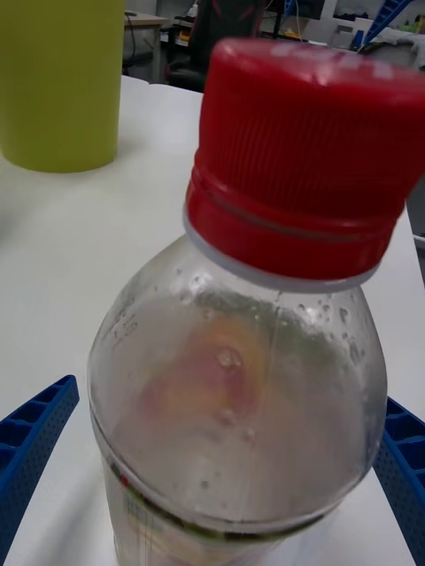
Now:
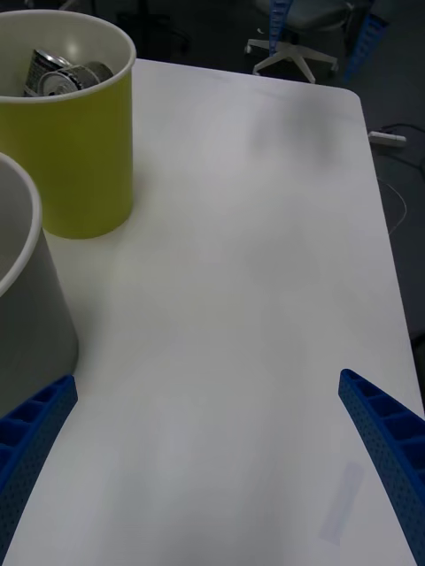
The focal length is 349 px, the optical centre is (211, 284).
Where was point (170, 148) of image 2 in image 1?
[178, 133]
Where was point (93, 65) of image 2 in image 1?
out of view
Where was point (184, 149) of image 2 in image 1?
[192, 136]
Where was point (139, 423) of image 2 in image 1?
out of view
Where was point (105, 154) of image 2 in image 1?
[78, 51]
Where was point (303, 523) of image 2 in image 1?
out of view
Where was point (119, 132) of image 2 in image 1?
[101, 33]
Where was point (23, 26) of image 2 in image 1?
out of view
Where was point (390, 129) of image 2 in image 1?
out of view
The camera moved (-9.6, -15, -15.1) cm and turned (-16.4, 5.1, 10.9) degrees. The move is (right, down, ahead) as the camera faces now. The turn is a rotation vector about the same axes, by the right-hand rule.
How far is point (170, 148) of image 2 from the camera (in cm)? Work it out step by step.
In image 1: (178, 133)
Lens distortion: small
Without the rotation = (178, 133) rotated by (16.4, -5.1, -10.9) degrees = (92, 5)
Disparity in y = 5 - 148 = -143 px
Pixels from centre = 5 - 284 = -279 px
Depth = (focal length * move down - pixels from centre * move ahead) / disparity = (349 * (-15) - (-279) * (-15.1)) / (-143) = (-5235 - 4212.9) / (-143) = -9447.9 / (-143) = 66.1 cm
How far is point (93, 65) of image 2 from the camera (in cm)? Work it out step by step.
In image 1: out of view, so can't triangulate
Depth ~ 44.7 cm
